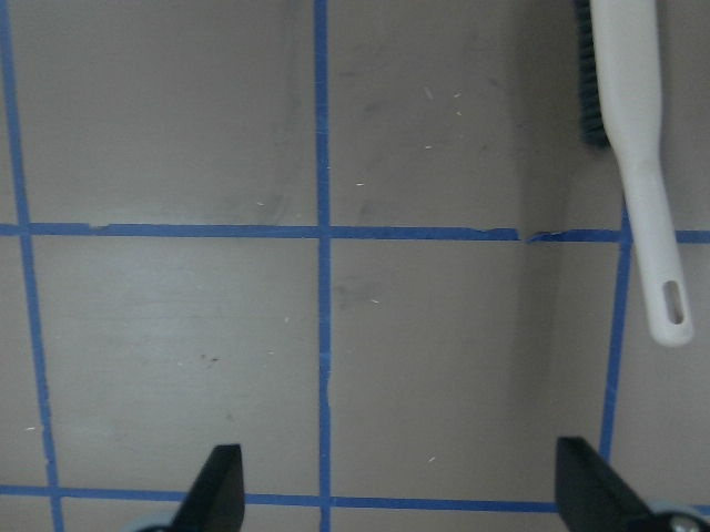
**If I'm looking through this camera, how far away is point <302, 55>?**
0.383 m

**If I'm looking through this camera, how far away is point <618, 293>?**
0.409 m

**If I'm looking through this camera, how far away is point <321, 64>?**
0.384 m

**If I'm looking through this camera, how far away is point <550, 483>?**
0.443 m

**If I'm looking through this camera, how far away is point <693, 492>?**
0.440 m

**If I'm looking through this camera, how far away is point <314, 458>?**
0.446 m

